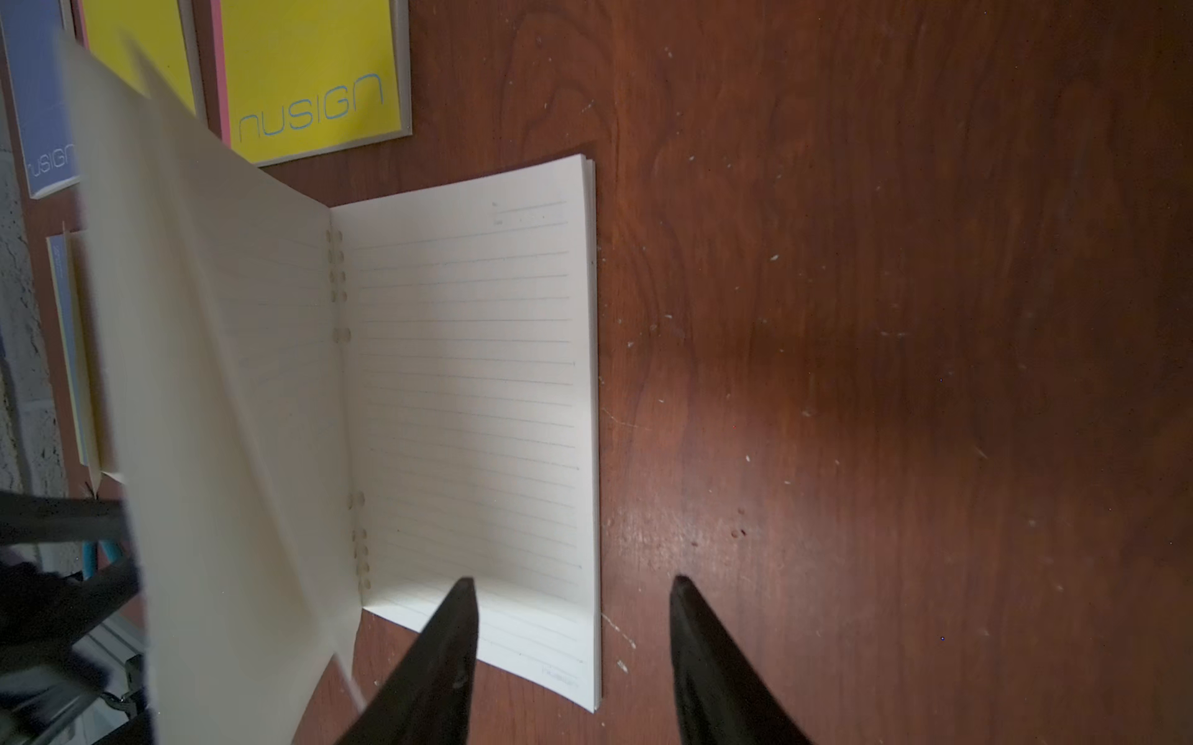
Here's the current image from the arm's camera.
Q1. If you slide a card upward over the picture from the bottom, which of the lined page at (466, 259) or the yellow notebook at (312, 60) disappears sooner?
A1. the lined page

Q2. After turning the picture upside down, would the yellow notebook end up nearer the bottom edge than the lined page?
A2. yes

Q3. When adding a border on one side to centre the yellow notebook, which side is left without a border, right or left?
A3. right

